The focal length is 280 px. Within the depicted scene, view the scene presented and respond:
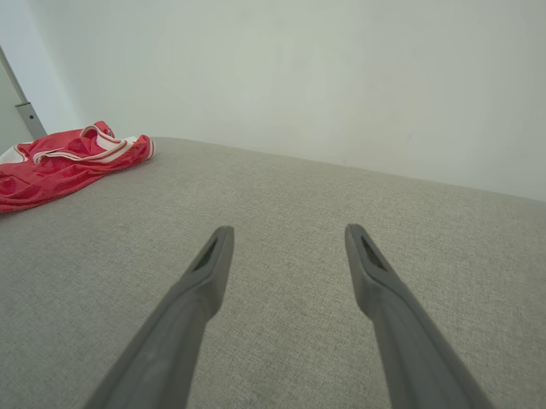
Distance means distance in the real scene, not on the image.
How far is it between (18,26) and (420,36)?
1183 mm

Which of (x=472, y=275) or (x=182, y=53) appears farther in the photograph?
(x=182, y=53)

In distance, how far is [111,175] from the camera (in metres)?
0.428

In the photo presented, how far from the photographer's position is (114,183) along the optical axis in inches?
15.78

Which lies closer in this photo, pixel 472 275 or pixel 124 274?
pixel 472 275

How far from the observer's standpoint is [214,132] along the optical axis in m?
0.757

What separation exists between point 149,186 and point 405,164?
0.448 metres

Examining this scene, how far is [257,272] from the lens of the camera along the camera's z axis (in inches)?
8.91

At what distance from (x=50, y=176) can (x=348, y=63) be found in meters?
0.494

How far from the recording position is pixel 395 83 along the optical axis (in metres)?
0.478

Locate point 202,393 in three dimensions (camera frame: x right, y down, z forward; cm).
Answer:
(-4.2, 11.2, 15.7)

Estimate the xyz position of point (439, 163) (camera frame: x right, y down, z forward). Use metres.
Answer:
(0.308, -0.077, 0.492)

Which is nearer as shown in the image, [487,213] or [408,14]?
[487,213]

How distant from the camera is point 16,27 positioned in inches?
36.46

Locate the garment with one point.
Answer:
[42,170]

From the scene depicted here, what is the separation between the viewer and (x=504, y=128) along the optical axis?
16.39 inches

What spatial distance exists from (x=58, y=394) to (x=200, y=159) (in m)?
0.346

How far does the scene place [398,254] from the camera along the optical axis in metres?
0.224
